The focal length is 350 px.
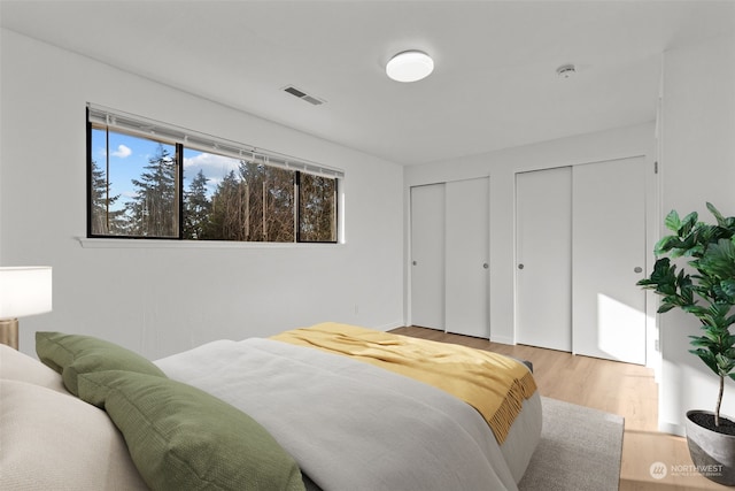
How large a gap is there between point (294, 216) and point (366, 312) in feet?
5.37

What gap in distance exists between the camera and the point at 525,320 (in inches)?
173

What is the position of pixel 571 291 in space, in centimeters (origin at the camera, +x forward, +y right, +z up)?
(408, 235, -53)

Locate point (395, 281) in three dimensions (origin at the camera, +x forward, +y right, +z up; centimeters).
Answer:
(527, 42, -53)

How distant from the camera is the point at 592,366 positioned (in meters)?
3.63

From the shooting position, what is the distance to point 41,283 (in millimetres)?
1729

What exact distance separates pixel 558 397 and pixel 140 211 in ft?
12.0

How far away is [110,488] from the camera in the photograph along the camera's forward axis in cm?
66

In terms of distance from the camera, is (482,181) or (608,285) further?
(482,181)

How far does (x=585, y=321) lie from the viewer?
396 cm

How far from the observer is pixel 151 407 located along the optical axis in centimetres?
82

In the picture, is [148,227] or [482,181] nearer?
[148,227]

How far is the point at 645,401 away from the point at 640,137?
2560mm

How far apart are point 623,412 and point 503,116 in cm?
266

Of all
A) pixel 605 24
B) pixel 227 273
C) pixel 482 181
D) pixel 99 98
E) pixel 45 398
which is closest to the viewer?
pixel 45 398

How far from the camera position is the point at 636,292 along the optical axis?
12.0ft

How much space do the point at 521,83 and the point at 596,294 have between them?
2.51 metres

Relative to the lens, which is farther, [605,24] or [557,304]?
[557,304]

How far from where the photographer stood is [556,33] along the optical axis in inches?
82.9

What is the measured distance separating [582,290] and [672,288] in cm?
205

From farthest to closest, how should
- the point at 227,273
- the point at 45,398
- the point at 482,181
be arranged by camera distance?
the point at 482,181 → the point at 227,273 → the point at 45,398

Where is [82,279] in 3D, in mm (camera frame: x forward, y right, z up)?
(2371, -1911, -231)

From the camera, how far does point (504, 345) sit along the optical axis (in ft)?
14.5
